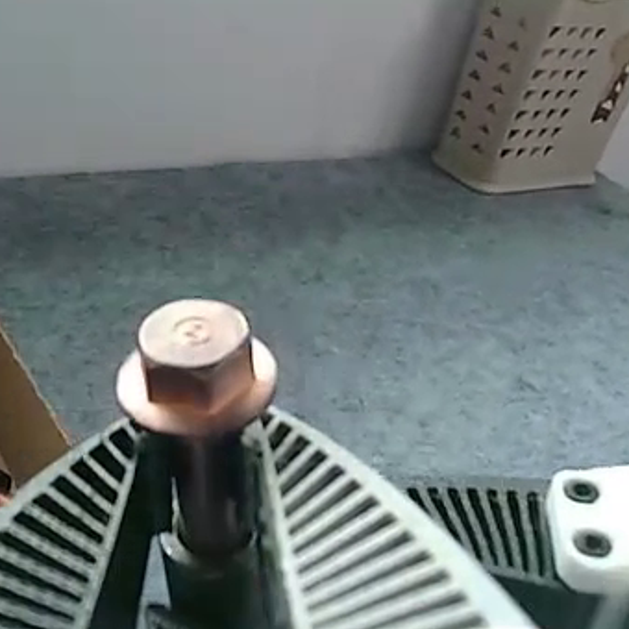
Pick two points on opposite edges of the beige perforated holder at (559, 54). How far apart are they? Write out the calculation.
Physical size ≈ 12.5 cm
Opposite edges: (468, 58), (623, 107)
Size in pixels = √((623 - 468)² + (107 - 58)²) = 163 px
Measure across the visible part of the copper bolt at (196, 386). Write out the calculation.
Physical size ≈ 1.9 cm
Opposite edges: (196, 300), (196, 437)
Size in pixels = 437 - 300 = 137 px
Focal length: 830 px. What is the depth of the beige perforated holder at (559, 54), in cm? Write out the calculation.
Depth = focal length × physical size / size in pixels = 830 × 12.5 / 163 = 63.7 cm
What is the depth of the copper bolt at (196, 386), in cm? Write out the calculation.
Depth = focal length × physical size / size in pixels = 830 × 1.9 / 137 = 11.5 cm
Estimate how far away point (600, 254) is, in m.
0.589
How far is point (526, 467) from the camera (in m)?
0.382
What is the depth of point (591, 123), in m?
0.627
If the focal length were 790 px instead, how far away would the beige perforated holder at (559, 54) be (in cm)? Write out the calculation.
Depth = focal length × physical size / size in pixels = 790 × 12.5 / 163 = 60.6 cm
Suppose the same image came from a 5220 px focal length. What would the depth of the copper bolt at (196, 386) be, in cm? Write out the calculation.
Depth = focal length × physical size / size in pixels = 5220 × 1.9 / 137 = 72.4 cm
